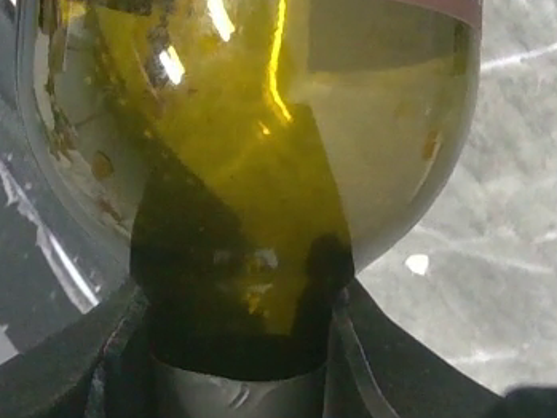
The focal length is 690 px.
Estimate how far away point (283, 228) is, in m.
0.097
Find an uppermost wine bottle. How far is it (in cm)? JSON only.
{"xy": [249, 3], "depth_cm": 8.7}
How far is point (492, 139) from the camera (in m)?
0.291
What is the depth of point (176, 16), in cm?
9.0
